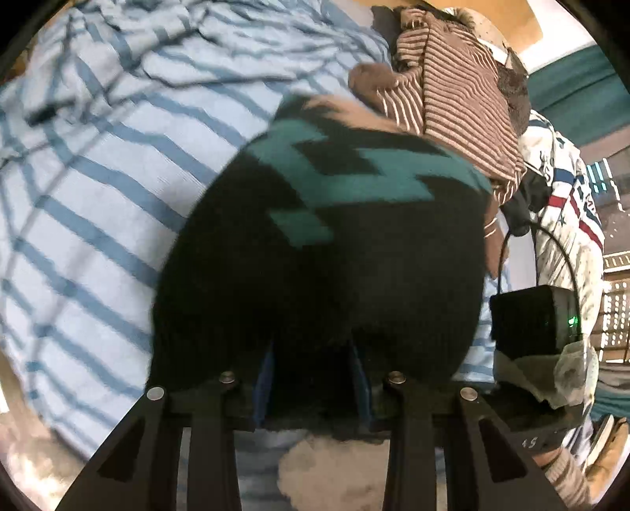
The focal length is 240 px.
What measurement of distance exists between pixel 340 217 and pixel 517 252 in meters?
0.51

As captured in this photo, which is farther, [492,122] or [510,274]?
[510,274]

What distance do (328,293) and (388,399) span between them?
0.06m

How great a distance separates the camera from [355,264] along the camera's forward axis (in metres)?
0.12

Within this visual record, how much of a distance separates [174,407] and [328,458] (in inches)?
6.92

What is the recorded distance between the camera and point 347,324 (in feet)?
0.38

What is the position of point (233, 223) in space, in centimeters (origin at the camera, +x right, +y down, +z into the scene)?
(-3.9, -2.3, 11.9)

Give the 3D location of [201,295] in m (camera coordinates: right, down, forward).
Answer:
(-0.056, 0.014, 0.115)

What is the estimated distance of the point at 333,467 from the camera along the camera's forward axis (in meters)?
0.17

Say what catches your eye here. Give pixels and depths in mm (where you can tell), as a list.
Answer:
- black knit sweater (335,256): 119 mm
- brown striped garment (461,90): 241 mm
- light blue striped bedsheet (99,197)

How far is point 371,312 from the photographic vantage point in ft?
0.39

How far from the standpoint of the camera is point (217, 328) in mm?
114

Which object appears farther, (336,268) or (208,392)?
(336,268)

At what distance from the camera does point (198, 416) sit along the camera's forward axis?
0.190 feet

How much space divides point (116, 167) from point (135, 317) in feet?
0.36

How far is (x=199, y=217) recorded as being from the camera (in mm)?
120

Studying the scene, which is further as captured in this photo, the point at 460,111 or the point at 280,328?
the point at 460,111

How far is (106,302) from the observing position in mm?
127
